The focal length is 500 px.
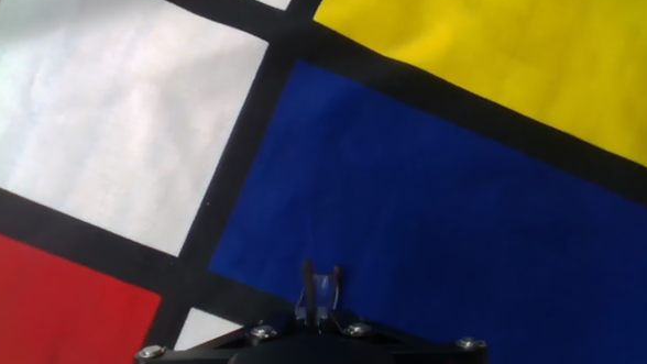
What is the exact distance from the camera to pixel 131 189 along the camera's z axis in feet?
1.07

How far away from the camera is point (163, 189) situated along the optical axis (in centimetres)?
32.8

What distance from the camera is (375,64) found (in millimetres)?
347

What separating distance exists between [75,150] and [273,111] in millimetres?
131

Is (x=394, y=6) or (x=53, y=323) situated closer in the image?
(x=53, y=323)

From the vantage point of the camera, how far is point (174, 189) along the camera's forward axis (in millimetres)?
329

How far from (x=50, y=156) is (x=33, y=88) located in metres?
0.05

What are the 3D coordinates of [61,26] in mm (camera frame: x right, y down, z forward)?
(-173, -102, 327)

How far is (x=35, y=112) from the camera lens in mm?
323

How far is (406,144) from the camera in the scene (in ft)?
1.14

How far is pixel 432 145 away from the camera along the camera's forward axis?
13.70 inches

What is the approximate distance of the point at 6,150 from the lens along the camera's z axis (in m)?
0.32

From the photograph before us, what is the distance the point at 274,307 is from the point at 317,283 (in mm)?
33

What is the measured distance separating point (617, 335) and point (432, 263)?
5.57 inches

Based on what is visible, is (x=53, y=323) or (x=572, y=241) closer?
(x=53, y=323)

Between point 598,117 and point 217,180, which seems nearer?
point 217,180

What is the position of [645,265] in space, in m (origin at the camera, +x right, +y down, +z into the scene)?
(0.229, 0.060, 0.357)

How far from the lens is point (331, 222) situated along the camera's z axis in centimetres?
33.8

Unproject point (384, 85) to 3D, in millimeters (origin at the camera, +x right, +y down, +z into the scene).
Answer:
(43, -68, 347)

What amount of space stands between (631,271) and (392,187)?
0.18 metres
